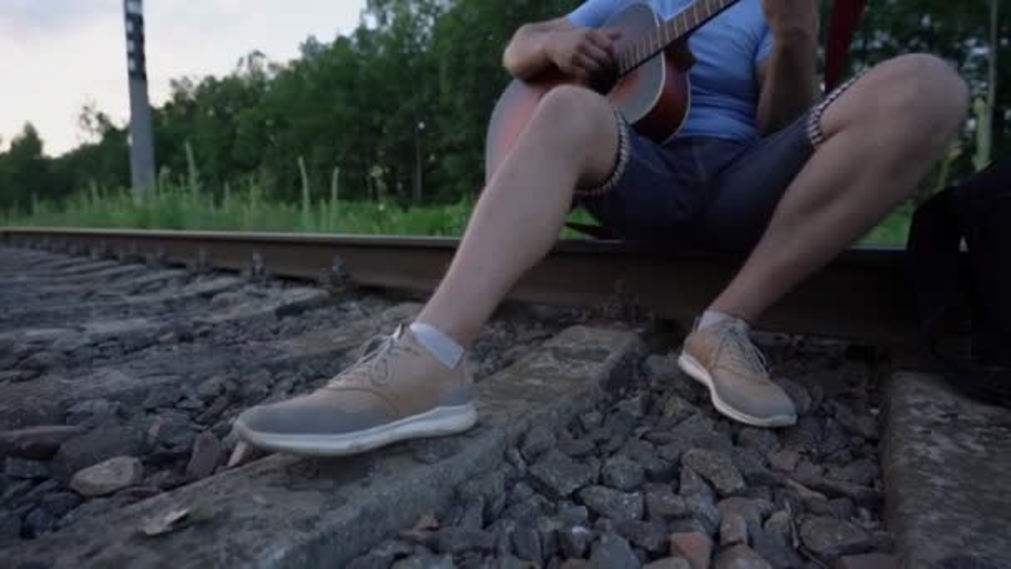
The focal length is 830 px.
| estimated width of the beige sneaker seen at (x=368, y=405) | 122 mm |
| the sneaker sole seen at (x=368, y=436) size along longest axis | 281 mm |
| 3D distance between the gray shorts seen at (x=704, y=183) and the beige sneaker seen at (x=368, y=405) | 697 mm |
